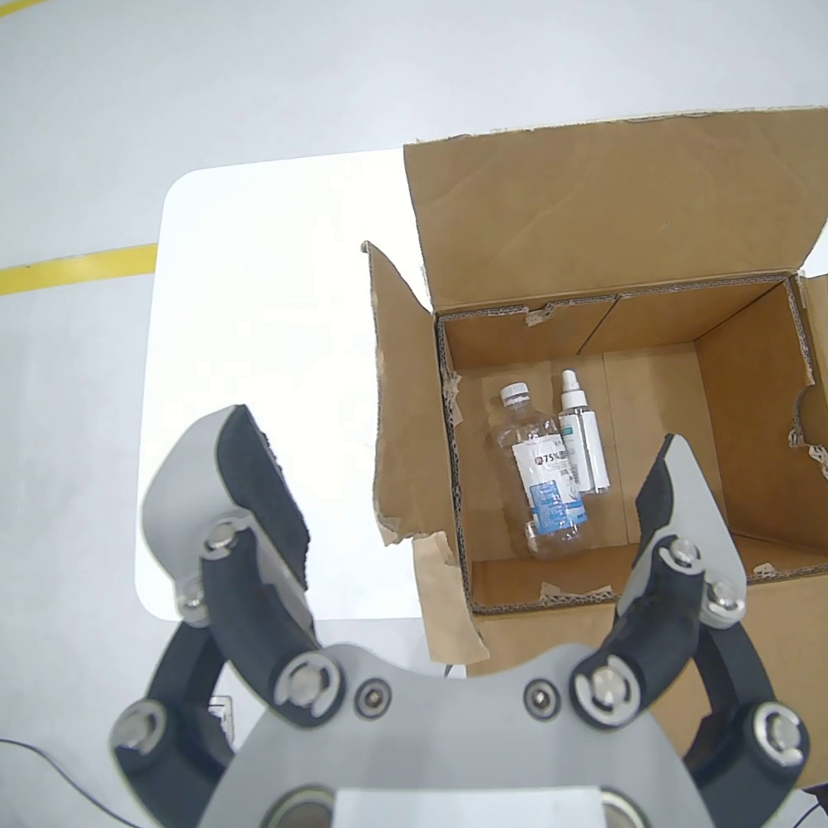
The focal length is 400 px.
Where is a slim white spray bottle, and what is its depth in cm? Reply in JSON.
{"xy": [581, 442], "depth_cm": 42.0}
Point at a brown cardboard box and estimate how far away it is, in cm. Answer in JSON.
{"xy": [759, 442], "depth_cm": 36.9}
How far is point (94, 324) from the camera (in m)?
1.148
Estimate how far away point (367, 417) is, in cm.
47.5
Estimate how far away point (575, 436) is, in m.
0.423
